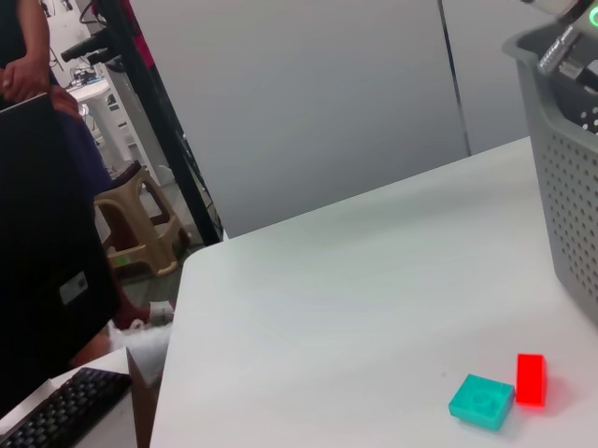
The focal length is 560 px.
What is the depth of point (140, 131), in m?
3.402
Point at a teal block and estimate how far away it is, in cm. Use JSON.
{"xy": [482, 401], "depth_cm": 35.9}
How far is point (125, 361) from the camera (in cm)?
93.4
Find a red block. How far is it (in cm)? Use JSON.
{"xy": [530, 394], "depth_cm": 35.5}
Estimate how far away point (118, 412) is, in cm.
82.9
